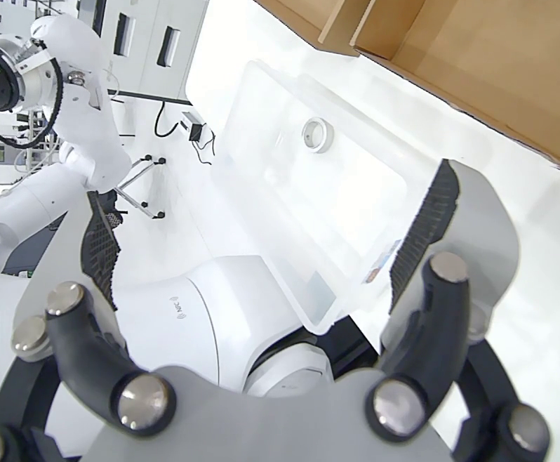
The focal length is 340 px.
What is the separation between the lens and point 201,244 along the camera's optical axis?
2658 mm

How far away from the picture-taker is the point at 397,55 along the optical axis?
354mm

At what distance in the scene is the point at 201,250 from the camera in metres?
2.647

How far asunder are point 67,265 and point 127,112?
406.8cm

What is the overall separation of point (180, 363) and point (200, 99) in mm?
555

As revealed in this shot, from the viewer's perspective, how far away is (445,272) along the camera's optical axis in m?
0.076

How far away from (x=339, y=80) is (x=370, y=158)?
0.119 metres

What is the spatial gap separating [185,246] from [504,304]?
279.4 cm

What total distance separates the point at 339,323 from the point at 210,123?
0.490 metres

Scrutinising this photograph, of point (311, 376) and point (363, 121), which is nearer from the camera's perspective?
point (363, 121)

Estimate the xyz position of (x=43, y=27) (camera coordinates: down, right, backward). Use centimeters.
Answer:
(-22.6, -27.0, -33.5)

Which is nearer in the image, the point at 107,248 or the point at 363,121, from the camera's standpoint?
the point at 107,248

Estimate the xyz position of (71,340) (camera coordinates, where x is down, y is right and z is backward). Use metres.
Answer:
(0.022, -0.043, -0.070)

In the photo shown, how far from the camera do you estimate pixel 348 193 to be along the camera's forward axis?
435 mm

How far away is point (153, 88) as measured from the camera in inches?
38.16

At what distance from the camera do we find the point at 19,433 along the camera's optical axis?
68 millimetres

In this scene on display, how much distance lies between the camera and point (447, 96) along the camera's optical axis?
0.296 m

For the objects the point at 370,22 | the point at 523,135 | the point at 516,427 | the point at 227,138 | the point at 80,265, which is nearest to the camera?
the point at 516,427

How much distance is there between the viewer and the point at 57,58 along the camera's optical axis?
33.8 centimetres

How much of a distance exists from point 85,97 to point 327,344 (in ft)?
1.848

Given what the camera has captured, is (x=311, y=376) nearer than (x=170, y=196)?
Yes

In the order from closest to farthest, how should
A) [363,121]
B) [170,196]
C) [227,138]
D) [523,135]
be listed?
[523,135], [363,121], [227,138], [170,196]

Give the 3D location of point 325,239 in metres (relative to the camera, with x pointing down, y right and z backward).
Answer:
(0.013, 0.057, -0.476)
